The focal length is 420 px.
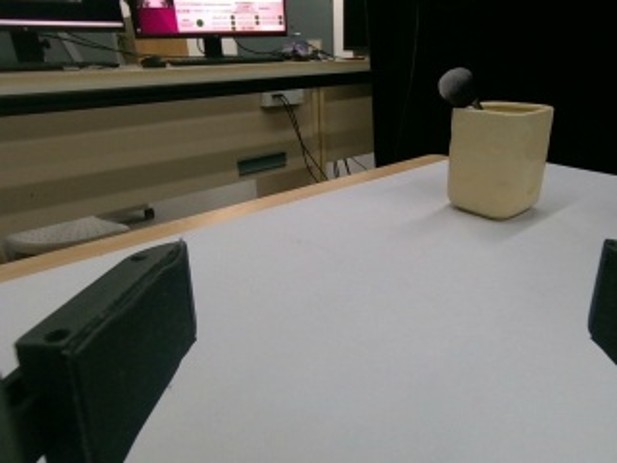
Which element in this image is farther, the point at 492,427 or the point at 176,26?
the point at 176,26

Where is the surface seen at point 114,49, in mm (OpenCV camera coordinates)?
(-819, -776, 1852)

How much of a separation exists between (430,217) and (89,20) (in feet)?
5.269

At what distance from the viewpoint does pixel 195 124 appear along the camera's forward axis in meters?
1.474

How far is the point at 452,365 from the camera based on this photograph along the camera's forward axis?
0.765 feet

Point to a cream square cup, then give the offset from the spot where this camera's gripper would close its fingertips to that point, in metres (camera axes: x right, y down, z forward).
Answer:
(498, 161), offset (0.165, -0.076, 0.281)

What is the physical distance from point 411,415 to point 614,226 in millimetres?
327

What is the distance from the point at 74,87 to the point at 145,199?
0.508m

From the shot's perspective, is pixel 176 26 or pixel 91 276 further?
pixel 176 26

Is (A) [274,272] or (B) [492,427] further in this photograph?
(A) [274,272]

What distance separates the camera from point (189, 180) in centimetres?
153.8

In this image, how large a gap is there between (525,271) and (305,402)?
21.4 centimetres

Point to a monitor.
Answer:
(211, 18)

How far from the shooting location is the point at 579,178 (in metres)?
0.535

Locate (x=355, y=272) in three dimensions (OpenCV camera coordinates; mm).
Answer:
(39, 34, 342)

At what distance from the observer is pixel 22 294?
345 mm

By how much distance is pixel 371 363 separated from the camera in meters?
0.242

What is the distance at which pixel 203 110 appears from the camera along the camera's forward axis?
147.0 cm

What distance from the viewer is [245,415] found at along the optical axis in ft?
0.703
